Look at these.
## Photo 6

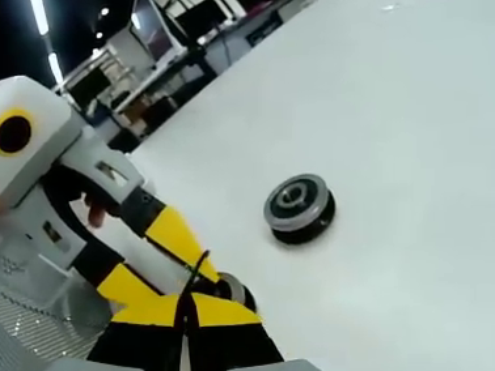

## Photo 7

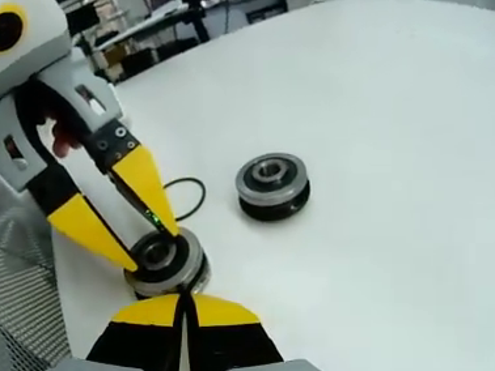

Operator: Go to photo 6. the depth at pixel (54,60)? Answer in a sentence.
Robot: From where the picture was taken, pixel (54,60) is about 125.2 in away.
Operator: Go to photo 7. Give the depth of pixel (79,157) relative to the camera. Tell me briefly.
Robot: The image puts pixel (79,157) at a depth of 11.4 in.
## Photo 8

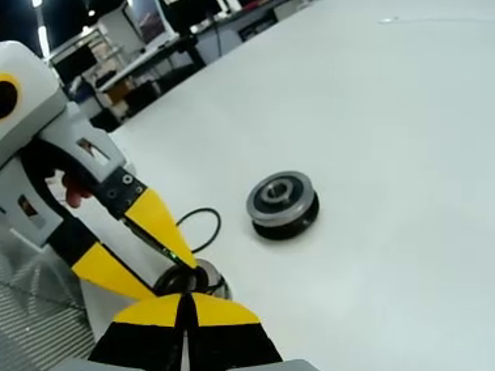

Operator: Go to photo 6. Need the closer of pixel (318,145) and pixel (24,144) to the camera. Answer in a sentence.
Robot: Looking at pixel (318,145) and pixel (24,144), the camera sits closer to pixel (24,144).
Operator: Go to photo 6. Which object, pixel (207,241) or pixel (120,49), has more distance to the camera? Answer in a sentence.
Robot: Measured from the camera, the farther of pixel (207,241) and pixel (120,49) is pixel (120,49).
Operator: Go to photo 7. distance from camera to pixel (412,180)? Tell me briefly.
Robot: The camera is separated from pixel (412,180) by 5.9 in.
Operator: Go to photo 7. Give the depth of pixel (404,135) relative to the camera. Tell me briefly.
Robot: The image puts pixel (404,135) at a depth of 7.2 in.
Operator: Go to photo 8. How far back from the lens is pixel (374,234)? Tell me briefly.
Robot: The camera sees pixel (374,234) at a depth of 5.5 in.
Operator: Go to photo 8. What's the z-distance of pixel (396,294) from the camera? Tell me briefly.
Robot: Pixel (396,294) sits 4.3 in from the camera.
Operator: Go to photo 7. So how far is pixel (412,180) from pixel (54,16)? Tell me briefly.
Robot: The estimated distance from pixel (54,16) to pixel (412,180) is 8.9 in.
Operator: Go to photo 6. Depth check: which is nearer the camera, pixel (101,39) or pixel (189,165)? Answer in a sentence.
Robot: Checking pixel (101,39) against pixel (189,165), the one with less depth is pixel (189,165).
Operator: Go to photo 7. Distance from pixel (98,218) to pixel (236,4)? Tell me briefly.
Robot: Between pixel (236,4) and pixel (98,218), the distance is 77.6 in.
